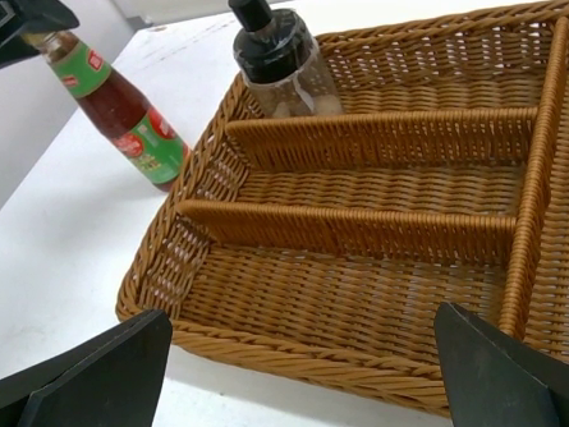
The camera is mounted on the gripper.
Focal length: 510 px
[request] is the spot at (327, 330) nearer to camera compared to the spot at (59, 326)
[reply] yes
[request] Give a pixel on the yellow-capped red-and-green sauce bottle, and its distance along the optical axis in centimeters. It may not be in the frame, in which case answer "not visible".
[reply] (127, 120), 46.0 centimetres
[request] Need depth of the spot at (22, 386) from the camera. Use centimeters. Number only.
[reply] 8.8
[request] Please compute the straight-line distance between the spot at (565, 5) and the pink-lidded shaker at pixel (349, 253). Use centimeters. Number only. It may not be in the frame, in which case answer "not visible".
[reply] not visible
